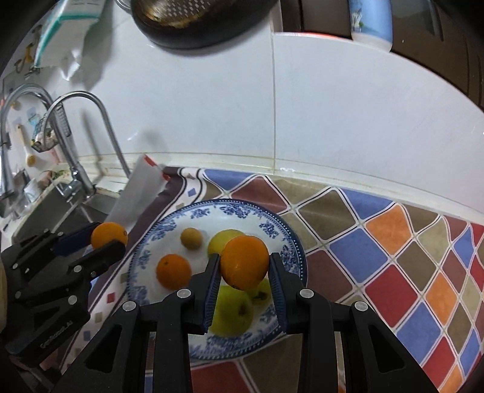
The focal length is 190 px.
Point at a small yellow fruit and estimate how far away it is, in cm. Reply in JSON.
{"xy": [190, 238], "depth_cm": 22.7}
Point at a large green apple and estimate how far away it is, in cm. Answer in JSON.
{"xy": [234, 309], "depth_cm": 13.8}
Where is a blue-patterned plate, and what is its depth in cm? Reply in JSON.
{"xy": [215, 216], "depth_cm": 27.0}
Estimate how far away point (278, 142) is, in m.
0.26
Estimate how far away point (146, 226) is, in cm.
27.4
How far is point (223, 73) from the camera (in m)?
0.20
